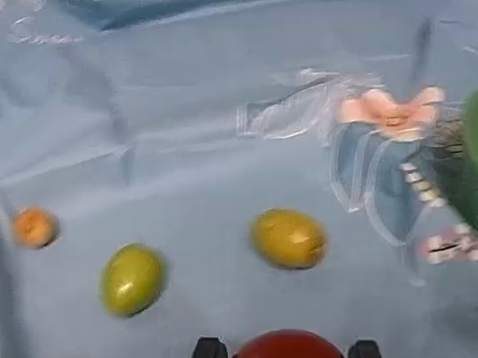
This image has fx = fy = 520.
Query: Would 'it's to the right of the green fruit at 135,273' be a correct hint for locating the yellow-green fruit at 289,239 in this photo?
1) no
2) yes
Result: 2
Query: Poking the yellow-green fruit at 289,239 so it drifts away from the green fruit at 135,273: right or left side, as the camera sees it?
1) right
2) left
Result: 2
